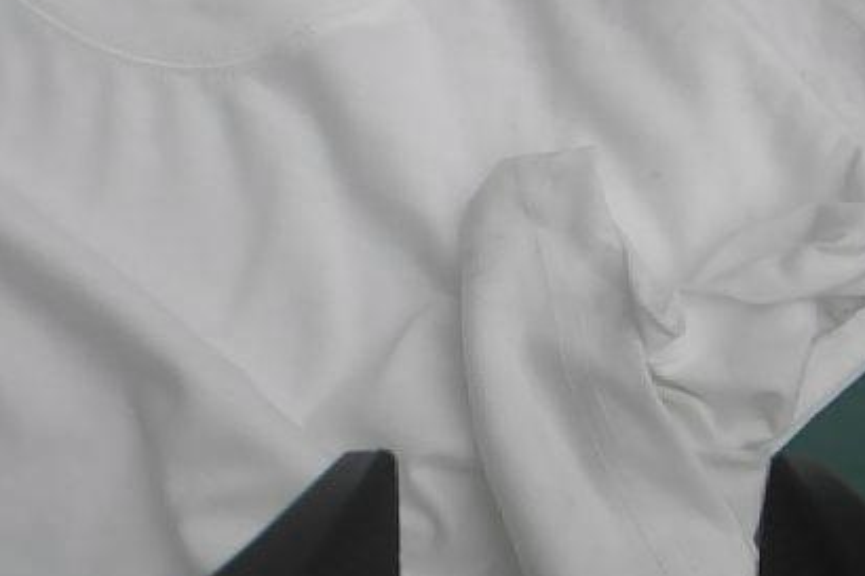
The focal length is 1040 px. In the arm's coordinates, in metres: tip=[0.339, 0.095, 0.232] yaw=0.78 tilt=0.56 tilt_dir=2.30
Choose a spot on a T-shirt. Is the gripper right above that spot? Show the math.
T-shirt: pixel (513, 144)
Spot straight below the gripper: (554, 492)
Offset right in the image: about -0.013 m
Offset up in the image: about 0.093 m
Image right, in the arm's axes = (cos(yaw), sin(yaw)) = (cos(0.78), sin(0.78)) = (0.711, 0.703)
Image up, in the arm's axes = (-sin(yaw), cos(yaw)) = (-0.703, 0.711)
Move = offset right * image right + offset up * image up = -0.013 * (0.711, 0.703) + 0.093 * (-0.703, 0.711) = (-0.075, 0.057) m
Target = tip + move = (0.339, 0.095) + (-0.075, 0.057) = (0.264, 0.152) m
Length of the move = sqrt((-0.075)^2 + 0.057^2) = 0.094 m
Lined up (within 0.02 m)? 0.094 >= 0.02, so no
